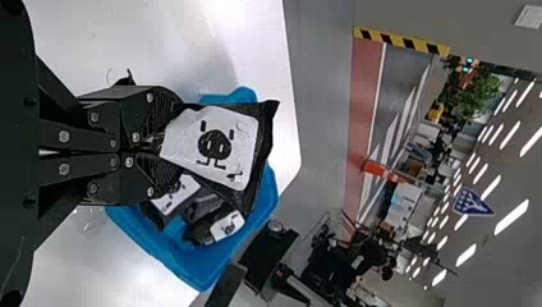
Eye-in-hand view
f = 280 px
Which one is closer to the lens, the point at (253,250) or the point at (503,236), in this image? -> the point at (253,250)
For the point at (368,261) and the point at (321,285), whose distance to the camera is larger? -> the point at (368,261)
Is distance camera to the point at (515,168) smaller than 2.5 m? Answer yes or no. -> no
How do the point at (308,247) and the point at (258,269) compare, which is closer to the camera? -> the point at (258,269)
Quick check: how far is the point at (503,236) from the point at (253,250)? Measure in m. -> 4.77 m
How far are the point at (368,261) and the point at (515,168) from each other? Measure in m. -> 4.00 m
